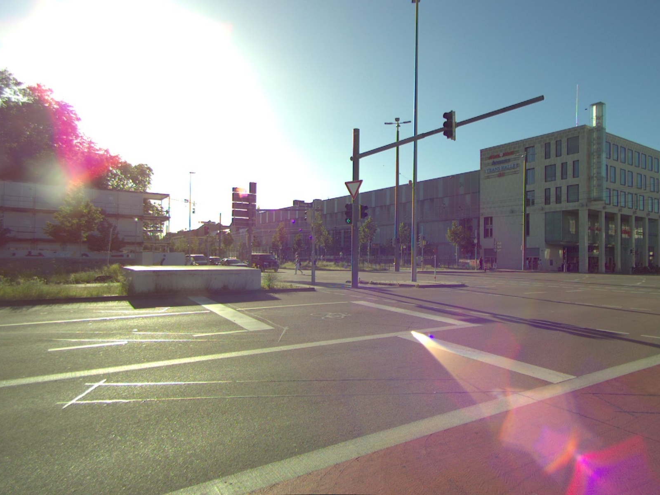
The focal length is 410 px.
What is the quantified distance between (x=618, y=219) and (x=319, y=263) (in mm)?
58877

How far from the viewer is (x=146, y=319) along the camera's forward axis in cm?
781

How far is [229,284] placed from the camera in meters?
13.2

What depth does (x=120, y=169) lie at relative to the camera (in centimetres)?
6299

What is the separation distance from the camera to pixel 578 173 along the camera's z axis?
6079 cm

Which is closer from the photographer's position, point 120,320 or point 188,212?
point 120,320

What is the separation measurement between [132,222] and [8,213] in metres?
10.9

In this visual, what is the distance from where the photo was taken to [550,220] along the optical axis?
63.9 m

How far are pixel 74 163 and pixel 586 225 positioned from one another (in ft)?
233

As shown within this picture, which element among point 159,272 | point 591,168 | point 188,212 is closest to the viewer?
point 159,272

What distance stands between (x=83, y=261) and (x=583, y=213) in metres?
63.9

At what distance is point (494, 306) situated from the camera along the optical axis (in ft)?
35.7

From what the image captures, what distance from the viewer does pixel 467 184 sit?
76.5 m

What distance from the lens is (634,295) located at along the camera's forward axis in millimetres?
14990

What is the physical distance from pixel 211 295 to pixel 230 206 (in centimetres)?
2176

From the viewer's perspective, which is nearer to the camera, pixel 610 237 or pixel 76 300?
pixel 76 300

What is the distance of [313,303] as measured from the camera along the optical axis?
34.6 feet

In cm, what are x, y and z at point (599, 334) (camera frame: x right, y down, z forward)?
(494, 153, 744)

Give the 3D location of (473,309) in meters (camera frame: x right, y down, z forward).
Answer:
(3.58, 1.49, 10.16)

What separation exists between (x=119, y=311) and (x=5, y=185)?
135 feet

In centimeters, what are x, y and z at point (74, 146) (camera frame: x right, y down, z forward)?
(-3098, -1173, 4926)

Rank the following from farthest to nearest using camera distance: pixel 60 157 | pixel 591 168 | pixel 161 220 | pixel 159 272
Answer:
1. pixel 591 168
2. pixel 60 157
3. pixel 161 220
4. pixel 159 272
